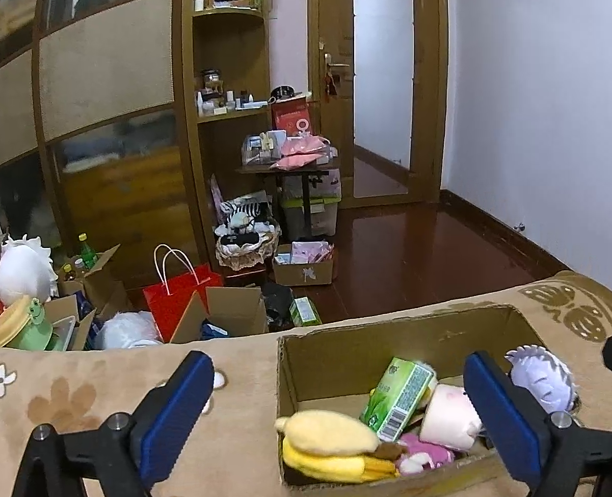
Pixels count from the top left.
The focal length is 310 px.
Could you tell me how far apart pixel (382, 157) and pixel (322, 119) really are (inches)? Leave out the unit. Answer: 19
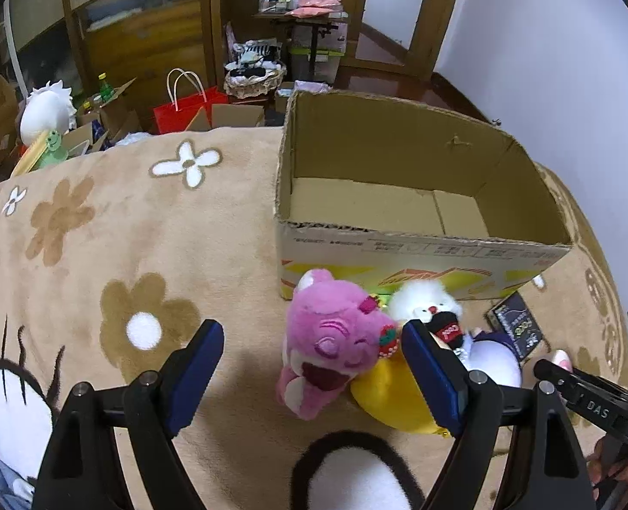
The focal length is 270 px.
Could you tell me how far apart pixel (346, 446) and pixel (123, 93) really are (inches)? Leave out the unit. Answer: 49
